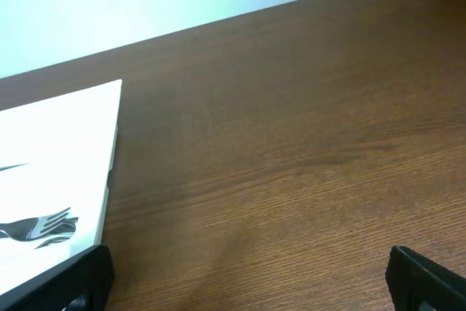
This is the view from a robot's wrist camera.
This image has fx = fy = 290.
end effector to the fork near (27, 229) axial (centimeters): 15.2
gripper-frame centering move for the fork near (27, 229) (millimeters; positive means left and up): [218, -115]
